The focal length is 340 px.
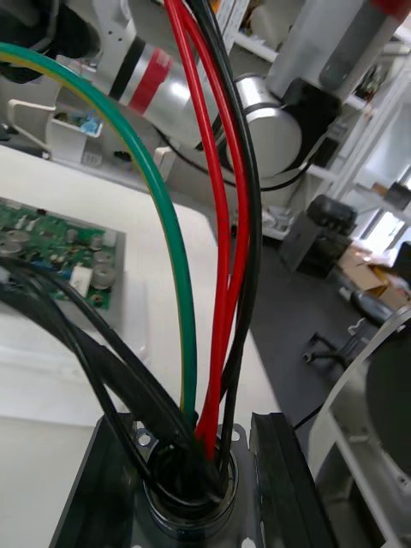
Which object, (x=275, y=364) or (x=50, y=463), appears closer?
(x=50, y=463)

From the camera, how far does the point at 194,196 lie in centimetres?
188.3

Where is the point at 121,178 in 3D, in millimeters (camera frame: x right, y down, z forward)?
(-577, -669, 2376)

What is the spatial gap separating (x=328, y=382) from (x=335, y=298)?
1.162m

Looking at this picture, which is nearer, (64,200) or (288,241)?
(64,200)

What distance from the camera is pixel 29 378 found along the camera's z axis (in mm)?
286

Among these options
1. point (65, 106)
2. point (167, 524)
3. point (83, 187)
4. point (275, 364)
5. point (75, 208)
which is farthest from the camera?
point (65, 106)

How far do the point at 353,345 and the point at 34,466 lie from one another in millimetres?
1759

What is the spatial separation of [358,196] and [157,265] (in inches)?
107.50

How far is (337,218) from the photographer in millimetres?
2465

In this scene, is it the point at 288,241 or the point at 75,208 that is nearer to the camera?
the point at 75,208

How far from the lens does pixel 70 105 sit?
2230 millimetres

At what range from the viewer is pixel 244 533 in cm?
7.8

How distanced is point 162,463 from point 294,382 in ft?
5.578

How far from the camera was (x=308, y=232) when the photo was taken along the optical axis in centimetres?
263.0

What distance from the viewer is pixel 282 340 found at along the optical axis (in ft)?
6.310

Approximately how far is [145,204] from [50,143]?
47.35 inches

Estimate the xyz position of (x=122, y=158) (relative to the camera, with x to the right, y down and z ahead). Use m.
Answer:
(-0.629, -0.901, 2.643)

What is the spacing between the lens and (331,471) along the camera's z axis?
0.346m

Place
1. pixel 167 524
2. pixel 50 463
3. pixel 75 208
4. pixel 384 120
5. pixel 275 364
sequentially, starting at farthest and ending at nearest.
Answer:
pixel 384 120 > pixel 275 364 > pixel 75 208 > pixel 50 463 > pixel 167 524

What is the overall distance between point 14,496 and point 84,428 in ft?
0.262

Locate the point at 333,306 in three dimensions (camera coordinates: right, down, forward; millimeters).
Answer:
(1020, 260, 2613)

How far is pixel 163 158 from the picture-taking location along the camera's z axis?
1.728 m
